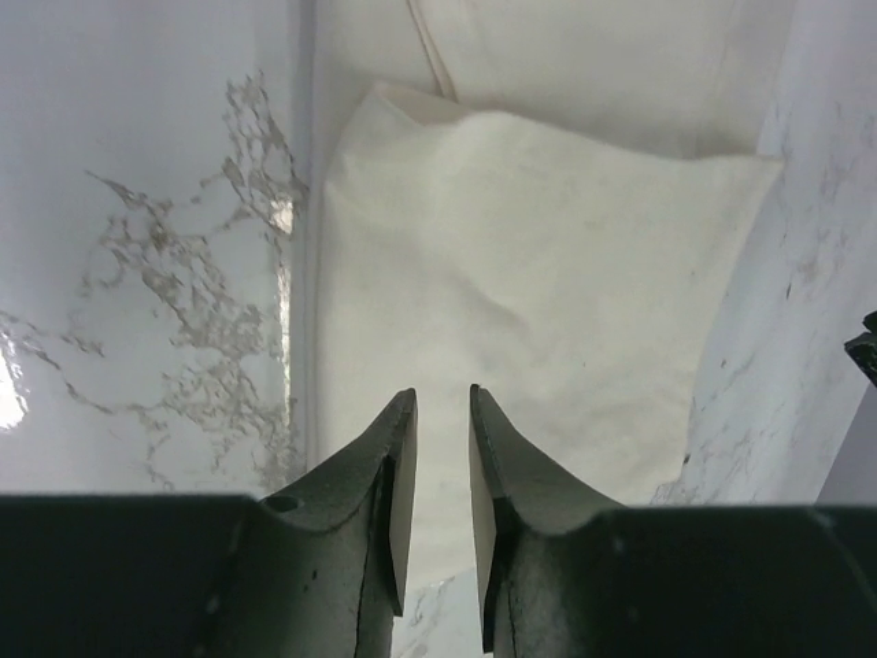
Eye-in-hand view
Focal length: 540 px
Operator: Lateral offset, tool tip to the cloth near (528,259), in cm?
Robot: 3.8 to the right
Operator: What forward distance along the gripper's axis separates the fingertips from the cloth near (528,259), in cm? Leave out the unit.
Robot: 9.3
